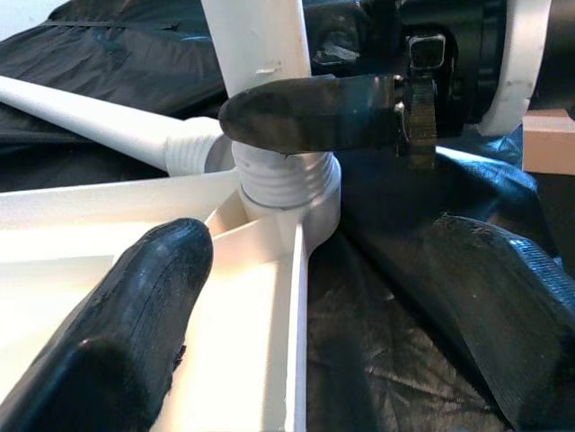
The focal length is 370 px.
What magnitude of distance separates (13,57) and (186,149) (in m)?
0.48

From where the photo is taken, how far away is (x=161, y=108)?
33.4 centimetres

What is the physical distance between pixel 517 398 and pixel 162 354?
0.221 feet

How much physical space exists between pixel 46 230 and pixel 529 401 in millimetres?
274

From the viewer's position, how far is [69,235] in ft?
0.77

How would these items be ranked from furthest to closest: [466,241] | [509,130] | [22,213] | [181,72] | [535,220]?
1. [181,72]
2. [22,213]
3. [535,220]
4. [509,130]
5. [466,241]

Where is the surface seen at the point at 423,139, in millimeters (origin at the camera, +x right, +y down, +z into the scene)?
(44, -25, 120)

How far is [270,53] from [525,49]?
3.31 inches

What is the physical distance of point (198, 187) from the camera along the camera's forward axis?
0.22 metres

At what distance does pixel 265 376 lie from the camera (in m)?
0.15

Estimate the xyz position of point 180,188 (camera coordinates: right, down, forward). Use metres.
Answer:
(-0.067, -0.016, 0.222)

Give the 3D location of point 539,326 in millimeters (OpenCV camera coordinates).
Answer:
(43, 19, 62)

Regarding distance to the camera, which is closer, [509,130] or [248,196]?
[509,130]

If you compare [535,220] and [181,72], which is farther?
[181,72]

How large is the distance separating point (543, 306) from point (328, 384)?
111 millimetres

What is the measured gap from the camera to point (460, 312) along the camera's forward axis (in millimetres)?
86

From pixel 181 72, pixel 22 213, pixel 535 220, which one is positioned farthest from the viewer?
pixel 181 72

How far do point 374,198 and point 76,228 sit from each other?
0.19 meters

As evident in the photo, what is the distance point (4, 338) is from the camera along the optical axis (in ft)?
0.59

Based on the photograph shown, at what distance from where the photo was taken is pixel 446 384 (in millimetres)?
145

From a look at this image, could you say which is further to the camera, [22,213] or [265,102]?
[22,213]

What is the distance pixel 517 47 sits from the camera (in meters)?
0.11

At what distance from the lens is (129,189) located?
227 mm
